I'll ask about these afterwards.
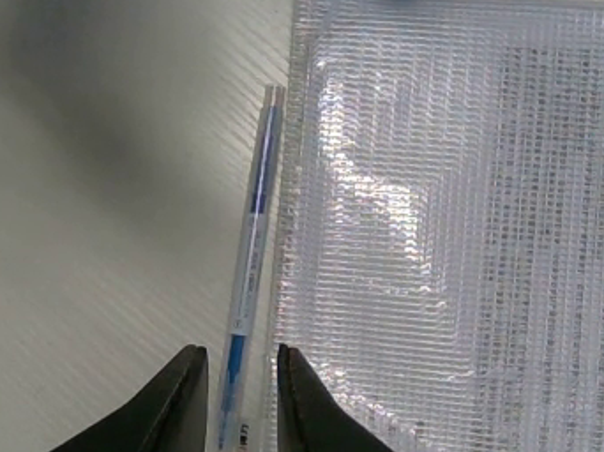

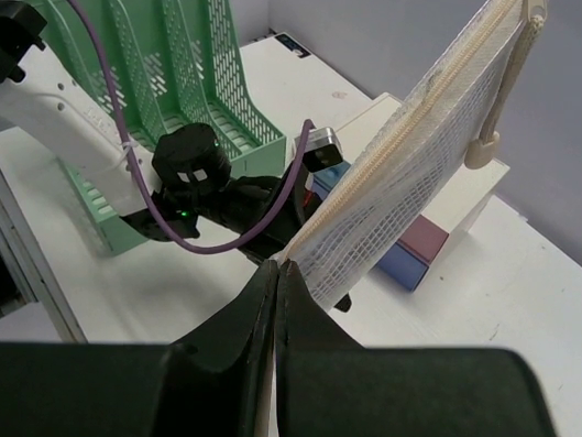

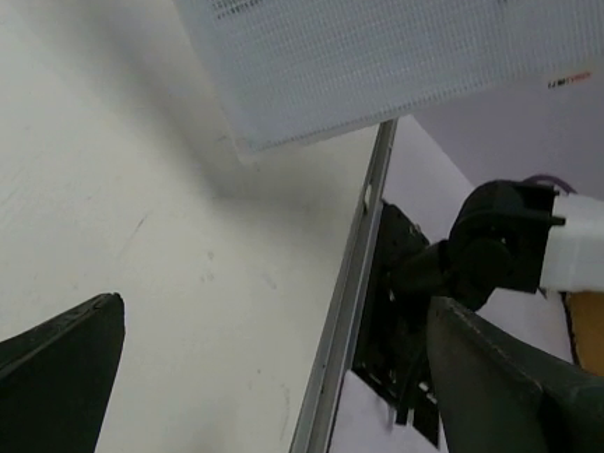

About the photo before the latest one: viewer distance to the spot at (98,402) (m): 0.03
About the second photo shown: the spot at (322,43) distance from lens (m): 1.00
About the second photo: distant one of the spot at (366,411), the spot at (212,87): spot at (212,87)
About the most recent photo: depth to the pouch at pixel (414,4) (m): 0.27
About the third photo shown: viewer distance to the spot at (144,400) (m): 0.28
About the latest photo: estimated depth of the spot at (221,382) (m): 0.32
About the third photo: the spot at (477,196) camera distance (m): 0.43
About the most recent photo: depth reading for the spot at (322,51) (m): 0.29
